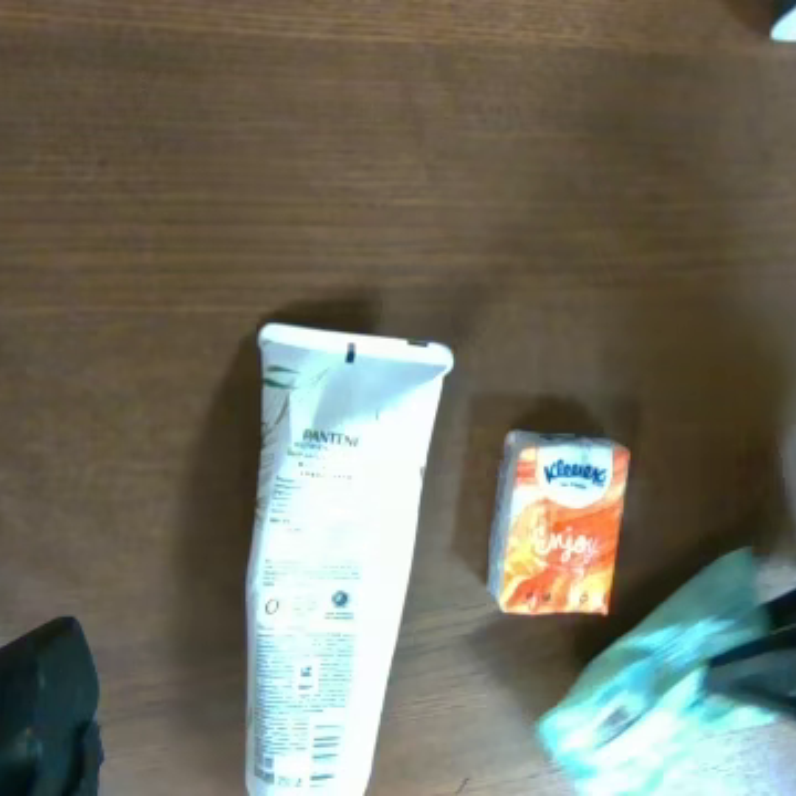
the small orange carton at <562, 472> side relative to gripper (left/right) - right
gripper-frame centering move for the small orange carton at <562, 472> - right 46 mm; down 86 mm
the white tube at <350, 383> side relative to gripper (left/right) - left
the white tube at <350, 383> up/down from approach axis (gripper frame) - down 40 mm
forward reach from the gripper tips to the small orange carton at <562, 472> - 184 mm
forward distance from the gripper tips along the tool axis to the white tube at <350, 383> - 173 mm
